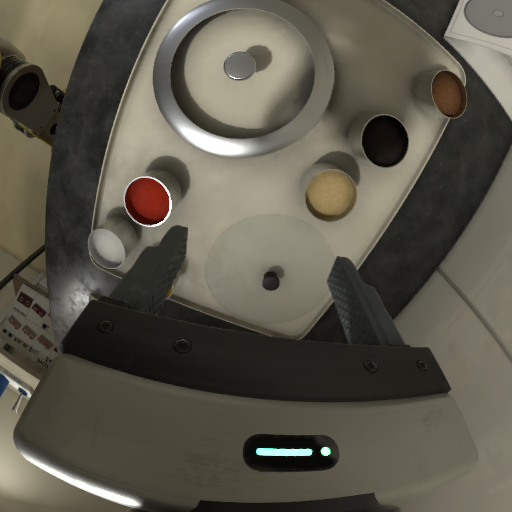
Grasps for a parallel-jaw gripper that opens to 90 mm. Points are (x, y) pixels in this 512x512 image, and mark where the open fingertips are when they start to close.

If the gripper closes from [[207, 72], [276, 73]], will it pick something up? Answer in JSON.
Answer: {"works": true}

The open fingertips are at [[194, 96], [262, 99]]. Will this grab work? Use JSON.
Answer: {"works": false, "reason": "slips"}

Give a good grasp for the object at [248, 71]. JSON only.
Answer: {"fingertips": [[218, 80], [265, 64]]}

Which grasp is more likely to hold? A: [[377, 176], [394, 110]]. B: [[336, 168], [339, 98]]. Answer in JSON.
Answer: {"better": "A", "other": "slips"}

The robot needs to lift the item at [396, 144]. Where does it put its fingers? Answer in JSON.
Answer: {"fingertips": [[368, 172], [376, 105]]}

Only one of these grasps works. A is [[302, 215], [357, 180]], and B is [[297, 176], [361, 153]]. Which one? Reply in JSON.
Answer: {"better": "A", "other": "blocked"}

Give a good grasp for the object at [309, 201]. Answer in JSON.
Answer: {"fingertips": [[299, 211], [349, 165]]}

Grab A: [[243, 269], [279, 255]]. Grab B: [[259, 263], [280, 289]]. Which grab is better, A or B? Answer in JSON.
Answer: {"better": "B", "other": "misses"}

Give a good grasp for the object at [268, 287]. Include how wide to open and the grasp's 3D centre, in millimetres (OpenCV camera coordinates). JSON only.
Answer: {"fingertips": [[255, 277], [287, 276]], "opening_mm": 44, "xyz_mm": [21, 29, 352]}

